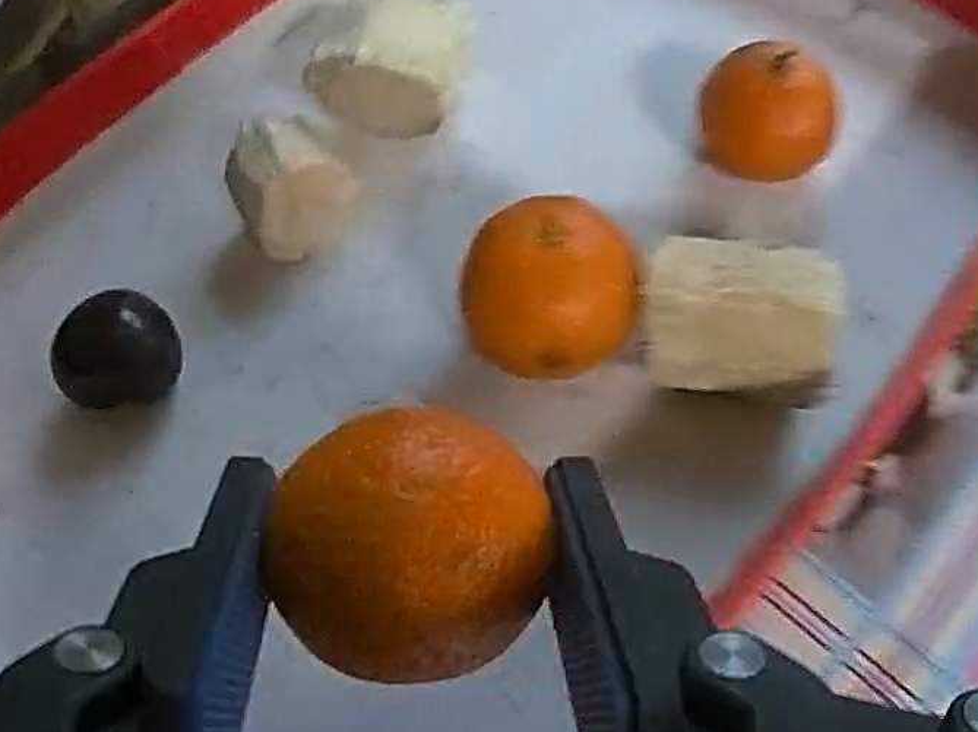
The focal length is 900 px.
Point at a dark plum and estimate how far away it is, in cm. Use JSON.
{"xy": [116, 348], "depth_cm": 18.2}
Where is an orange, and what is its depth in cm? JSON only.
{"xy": [408, 542], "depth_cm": 9.9}
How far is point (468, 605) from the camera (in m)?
0.098
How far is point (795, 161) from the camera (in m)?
0.189
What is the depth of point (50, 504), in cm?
18.5
